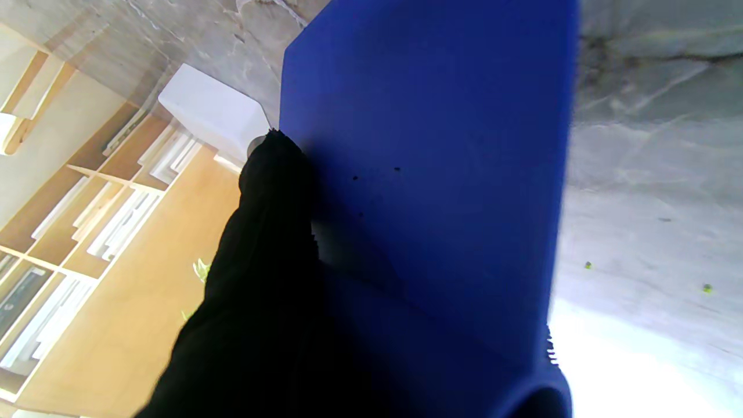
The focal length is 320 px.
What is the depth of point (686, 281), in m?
0.14
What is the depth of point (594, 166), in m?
0.10
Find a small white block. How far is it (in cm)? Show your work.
Location: (211, 119)
Endpoints: (170, 80), (252, 139)
Size in pixels = sqrt((252 - 170)^2 + (139 - 80)^2) = 101 px
True size: about 6.1 cm
Depth = focal length * true size / size in pixels = 320 * 6.1 / 101 = 19.3 cm
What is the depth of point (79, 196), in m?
0.38
